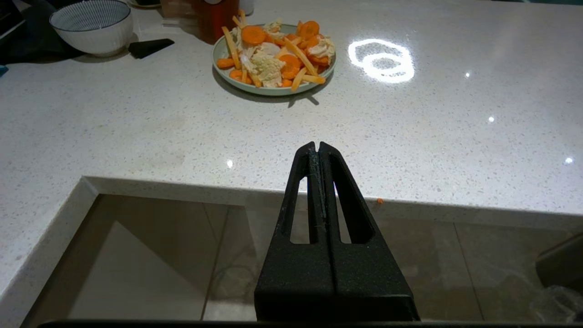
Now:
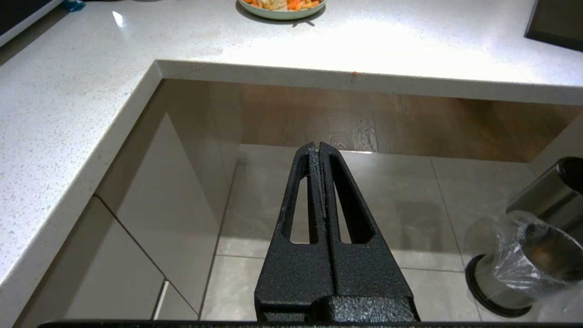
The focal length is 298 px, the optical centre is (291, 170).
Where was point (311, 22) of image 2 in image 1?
[314, 97]
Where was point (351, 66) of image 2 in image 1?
[374, 187]
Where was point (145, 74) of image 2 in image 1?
[60, 209]
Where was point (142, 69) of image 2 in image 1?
[58, 197]
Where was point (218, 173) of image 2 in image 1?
[203, 239]
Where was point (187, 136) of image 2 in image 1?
[153, 229]
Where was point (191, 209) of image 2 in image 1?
[163, 309]
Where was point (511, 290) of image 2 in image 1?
out of view
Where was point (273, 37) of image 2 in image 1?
[259, 127]
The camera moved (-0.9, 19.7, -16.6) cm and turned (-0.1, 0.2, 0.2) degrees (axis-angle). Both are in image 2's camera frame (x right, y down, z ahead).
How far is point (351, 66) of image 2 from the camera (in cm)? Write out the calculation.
Same point in image 1: (374, 187)
Lens distortion: small
Without the rotation = (374, 187) rotated by (0.1, -0.2, -0.2) degrees = (373, 186)
Disparity in y = 186 - 66 = 120 px
Pixels from centre = 186 - 170 = 16 px
Depth = (focal length * move down - pixels from centre * move ahead) / disparity = (298 * 19.7 - 16 * (-16.6)) / 120 = (5870.6 - (-265.6)) / 120 = 6136.2 / 120 = 51.1 cm
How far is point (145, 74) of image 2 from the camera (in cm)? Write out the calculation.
Same point in image 1: (60, 209)
Lens distortion: small
Without the rotation = (60, 209) rotated by (0.1, -0.2, -0.2) degrees = (59, 209)
Disparity in y = 209 - 74 = 135 px
Pixels from centre = 209 - 170 = 39 px
Depth = (focal length * move down - pixels from centre * move ahead) / disparity = (298 * 19.7 - 39 * (-16.6)) / 135 = (5870.6 - (-647.4)) / 135 = 6518 / 135 = 48.3 cm
